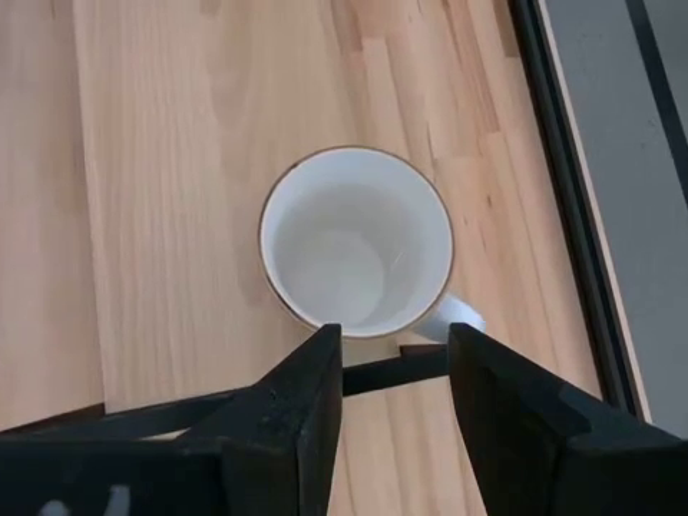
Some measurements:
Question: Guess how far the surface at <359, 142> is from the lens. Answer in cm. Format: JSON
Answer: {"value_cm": 40.4}

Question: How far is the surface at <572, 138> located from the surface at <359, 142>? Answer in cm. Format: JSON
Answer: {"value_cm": 19.6}

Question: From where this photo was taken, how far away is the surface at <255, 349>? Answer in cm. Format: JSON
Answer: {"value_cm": 32.2}

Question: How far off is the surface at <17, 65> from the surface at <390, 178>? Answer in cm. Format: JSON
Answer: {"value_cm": 35.0}

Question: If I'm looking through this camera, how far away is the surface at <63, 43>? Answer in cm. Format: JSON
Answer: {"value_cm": 39.5}

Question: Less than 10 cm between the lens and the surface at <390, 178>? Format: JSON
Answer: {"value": false}

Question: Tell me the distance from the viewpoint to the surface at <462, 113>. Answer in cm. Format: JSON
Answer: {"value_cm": 42.7}

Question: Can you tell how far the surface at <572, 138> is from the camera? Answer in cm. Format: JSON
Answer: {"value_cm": 41.8}

